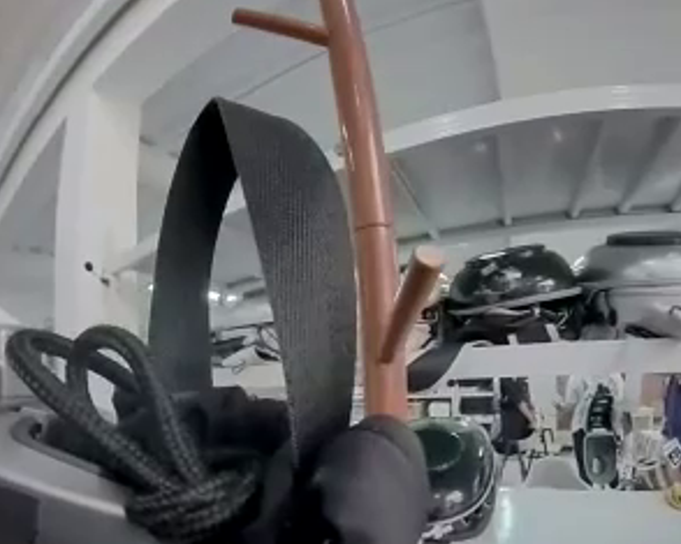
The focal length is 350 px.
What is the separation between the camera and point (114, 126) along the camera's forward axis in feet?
4.64

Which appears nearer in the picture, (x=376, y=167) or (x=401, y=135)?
(x=376, y=167)

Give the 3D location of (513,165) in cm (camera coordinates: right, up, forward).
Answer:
(40.5, 26.6, 85.2)

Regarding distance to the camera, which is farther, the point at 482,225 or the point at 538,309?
the point at 482,225

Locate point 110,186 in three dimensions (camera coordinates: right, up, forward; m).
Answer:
(-0.922, 0.415, 1.325)

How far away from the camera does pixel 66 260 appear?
116.4cm

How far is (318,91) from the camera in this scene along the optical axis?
82.91 inches

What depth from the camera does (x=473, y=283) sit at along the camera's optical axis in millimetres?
766

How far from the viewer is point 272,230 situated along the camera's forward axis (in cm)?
9.8

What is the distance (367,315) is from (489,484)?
0.77 metres

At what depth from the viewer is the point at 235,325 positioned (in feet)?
3.18

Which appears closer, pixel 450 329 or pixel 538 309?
pixel 538 309

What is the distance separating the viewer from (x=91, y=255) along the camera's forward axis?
116.9 cm

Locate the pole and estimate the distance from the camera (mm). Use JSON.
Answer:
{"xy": [360, 197], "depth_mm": 283}

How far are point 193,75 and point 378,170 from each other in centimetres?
192.2

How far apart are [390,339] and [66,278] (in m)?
1.41

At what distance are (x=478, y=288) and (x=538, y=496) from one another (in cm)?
74.4

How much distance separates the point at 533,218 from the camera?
3.944 feet
